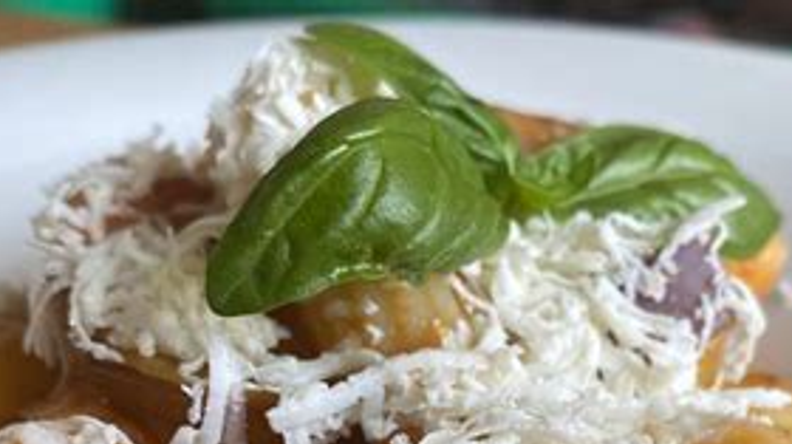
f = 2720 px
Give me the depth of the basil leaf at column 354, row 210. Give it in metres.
0.218 metres
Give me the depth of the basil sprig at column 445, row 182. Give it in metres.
0.224 metres
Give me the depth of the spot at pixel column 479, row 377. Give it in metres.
0.222 metres
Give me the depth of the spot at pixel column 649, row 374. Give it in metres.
0.229 metres
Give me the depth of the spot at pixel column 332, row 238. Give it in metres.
0.217 metres
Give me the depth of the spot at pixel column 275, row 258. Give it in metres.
0.216 metres
